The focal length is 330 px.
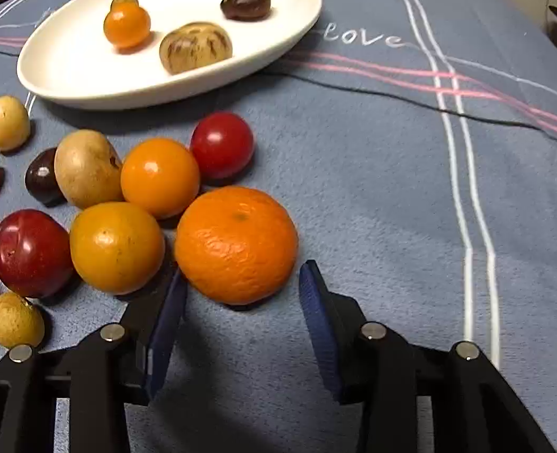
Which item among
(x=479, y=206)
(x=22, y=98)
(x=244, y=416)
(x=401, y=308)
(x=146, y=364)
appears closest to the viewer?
(x=146, y=364)

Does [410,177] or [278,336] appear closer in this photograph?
[278,336]

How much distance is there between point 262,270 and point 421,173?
0.104 m

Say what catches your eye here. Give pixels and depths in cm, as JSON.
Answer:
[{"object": "mandarin", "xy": [236, 245], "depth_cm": 10.4}, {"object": "plate", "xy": [80, 75], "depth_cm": 19.7}]

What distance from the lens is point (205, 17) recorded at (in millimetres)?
234

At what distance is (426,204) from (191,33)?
16.1cm

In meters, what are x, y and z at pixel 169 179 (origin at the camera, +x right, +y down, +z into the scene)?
(-0.043, -0.018, 0.123)

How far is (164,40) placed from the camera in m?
0.164

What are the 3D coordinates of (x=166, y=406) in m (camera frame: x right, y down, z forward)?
(-0.039, 0.069, 0.104)

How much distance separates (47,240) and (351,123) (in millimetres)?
162

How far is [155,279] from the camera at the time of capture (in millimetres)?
129

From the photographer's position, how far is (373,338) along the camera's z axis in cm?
8.0

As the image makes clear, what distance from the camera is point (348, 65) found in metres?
0.200

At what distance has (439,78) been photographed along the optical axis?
0.626 ft

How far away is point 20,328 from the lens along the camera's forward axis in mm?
95

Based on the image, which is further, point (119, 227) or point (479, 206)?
point (479, 206)

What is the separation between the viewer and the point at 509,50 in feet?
0.741

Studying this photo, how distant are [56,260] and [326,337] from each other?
101 millimetres
